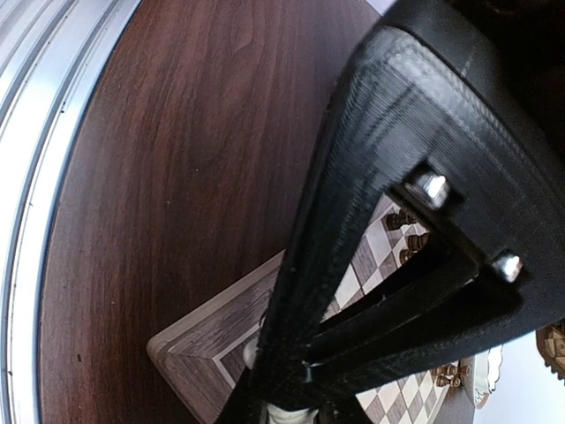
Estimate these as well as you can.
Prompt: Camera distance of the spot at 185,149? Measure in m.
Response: 0.174 m

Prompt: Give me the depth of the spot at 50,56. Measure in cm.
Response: 12.0 cm

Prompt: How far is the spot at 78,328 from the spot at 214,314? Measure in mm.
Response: 71 mm

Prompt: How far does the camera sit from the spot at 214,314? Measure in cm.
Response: 14.1 cm

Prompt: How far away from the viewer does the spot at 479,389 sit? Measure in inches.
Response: 14.5 in

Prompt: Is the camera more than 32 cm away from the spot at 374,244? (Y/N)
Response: N

